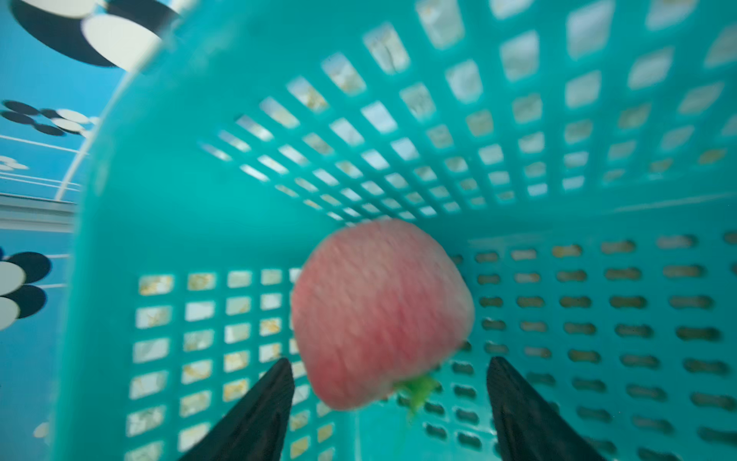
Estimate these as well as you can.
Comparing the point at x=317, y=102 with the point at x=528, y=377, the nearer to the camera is the point at x=317, y=102.
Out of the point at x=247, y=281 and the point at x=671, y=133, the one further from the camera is the point at x=247, y=281.
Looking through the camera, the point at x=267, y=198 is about 0.11 m away.
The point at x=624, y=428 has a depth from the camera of 0.09 m.
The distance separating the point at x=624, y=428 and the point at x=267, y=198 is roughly 0.16 m.
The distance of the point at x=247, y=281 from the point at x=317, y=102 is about 0.08 m.
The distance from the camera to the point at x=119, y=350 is 0.08 m.
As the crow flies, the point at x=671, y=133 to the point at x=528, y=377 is 0.09 m.
